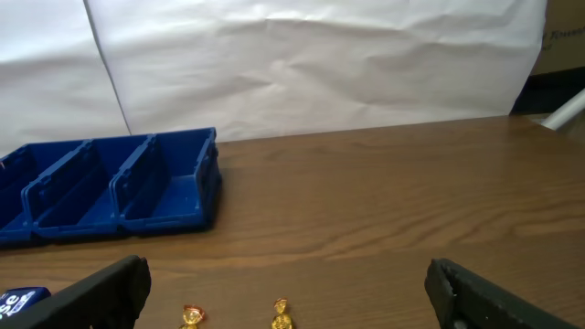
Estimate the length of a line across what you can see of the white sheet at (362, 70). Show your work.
True size ≈ 80.8 cm
Edge pixels: (111, 70), (529, 70)
Size in the image = 529 − 111 = 418 px
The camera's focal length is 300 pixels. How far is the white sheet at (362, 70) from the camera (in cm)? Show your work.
Distance = focal length × true size / size in the image = 300 × 80.8 / 418 = 58.0 cm
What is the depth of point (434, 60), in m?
0.577
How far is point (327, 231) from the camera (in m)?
0.365
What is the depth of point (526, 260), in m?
0.306
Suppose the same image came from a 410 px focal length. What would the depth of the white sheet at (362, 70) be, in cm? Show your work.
Distance = focal length × true size / size in the image = 410 × 80.8 / 418 = 79.3 cm
